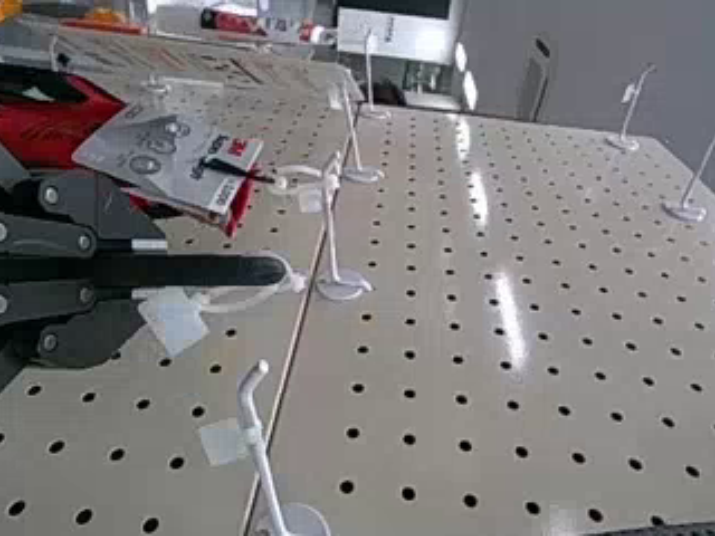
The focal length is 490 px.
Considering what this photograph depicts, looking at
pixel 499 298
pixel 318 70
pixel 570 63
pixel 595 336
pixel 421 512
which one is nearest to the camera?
pixel 421 512

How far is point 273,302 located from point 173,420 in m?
0.101

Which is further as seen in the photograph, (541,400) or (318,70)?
(318,70)

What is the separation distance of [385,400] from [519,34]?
14.586 feet

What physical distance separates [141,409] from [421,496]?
14.7cm

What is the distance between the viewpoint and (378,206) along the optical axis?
434mm

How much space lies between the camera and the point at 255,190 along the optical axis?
0.438m

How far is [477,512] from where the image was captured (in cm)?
22.0

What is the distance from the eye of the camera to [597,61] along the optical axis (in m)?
3.113

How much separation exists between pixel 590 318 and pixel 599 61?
11.115 feet

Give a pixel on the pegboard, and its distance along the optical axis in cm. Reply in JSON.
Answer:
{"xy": [539, 369], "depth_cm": 29.1}

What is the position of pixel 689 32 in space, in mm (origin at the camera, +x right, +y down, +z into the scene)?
(1440, -1025, 2073)

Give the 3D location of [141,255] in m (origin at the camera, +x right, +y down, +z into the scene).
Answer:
(-0.060, -0.003, 0.135)

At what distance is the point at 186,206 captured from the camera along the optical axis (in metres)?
0.267

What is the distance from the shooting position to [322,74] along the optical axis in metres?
0.392

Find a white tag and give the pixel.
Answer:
(175, 322)

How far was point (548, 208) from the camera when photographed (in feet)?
1.482

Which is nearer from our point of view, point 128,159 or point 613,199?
point 128,159

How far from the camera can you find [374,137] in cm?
55.4
